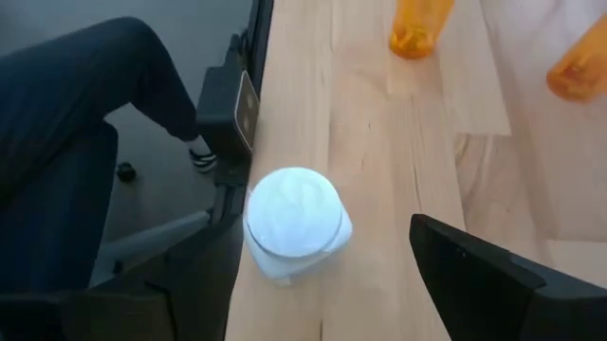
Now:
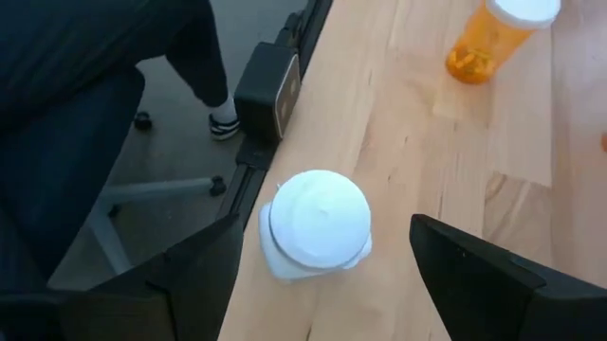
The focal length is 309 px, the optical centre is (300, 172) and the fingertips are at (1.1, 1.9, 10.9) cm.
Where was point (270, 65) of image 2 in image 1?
[223, 86]
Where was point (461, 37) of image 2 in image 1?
[396, 17]
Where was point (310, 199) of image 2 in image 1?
[280, 196]
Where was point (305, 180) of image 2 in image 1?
[273, 179]
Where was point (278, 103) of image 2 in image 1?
[238, 119]
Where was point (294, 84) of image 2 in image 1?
[250, 98]
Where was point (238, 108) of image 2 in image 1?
[203, 133]
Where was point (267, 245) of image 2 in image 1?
[255, 251]
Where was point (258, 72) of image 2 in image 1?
[213, 95]
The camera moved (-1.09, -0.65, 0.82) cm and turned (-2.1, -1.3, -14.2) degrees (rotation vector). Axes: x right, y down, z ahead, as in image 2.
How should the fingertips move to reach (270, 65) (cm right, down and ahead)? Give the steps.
In image 1: (223, 86)
Lens distortion: small
Without the rotation = (223, 86) rotated by (2.1, 1.3, 14.2) degrees = (254, 59)
Parallax in x = 254 - 270 = -16 px
Pixels from centre = 254 - 300 = -46 px
Depth = (focal length * move right - pixels from centre * move ahead) / parallax = (309 * (-1.09) - (-46) * 0.82) / (-16) = (-336.81 - (-37.72)) / (-16) = -299.09 / (-16) = 18.7 cm
Right of the camera = (x - centre x) * depth / focal length = (270 - 300) * 18.7 / 309 = -1.8 cm
Down from the camera = (y - centre y) * depth / focal length = (65 - 172) * 18.7 / 309 = -6.5 cm
Offset = (right, down, depth) - fingertips = (-1.8, -6.5, 18.7) - (1.1, 1.9, 10.9) = (-2.9, -8.4, 7.8) cm
Between the fingers? no
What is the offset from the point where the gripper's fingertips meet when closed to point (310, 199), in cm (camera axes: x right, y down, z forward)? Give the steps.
In image 1: (280, 196)
Lens distortion: small
Without the rotation = (280, 196) rotated by (2.1, 1.3, 14.2) degrees = (283, 180)
Parallax in x = 283 - 310 = -27 px
Pixels from centre = 283 - 300 = -17 px
Depth = (focal length * move right - pixels from centre * move ahead) / parallax = (309 * (-1.09) - (-17) * 0.82) / (-27) = (-336.81 - (-13.94)) / (-27) = -322.87 / (-27) = 12.0 cm
Right of the camera = (x - centre x) * depth / focal length = (310 - 300) * 12.0 / 309 = 0.4 cm
Down from the camera = (y - centre y) * depth / focal length = (199 - 172) * 12.0 / 309 = 1.0 cm
Offset = (right, down, depth) - fingertips = (0.4, 1.0, 12.0) - (1.1, 1.9, 10.9) = (-0.7, -0.9, 1.1) cm
Between the fingers? maybe
